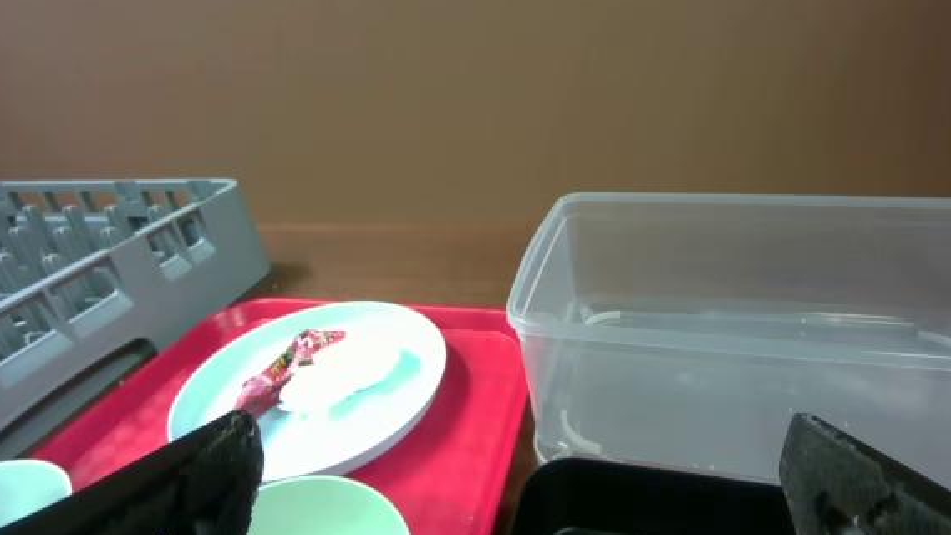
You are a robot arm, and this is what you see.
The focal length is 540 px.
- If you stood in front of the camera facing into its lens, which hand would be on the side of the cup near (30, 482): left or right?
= right
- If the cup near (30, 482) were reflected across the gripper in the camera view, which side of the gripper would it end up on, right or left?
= right
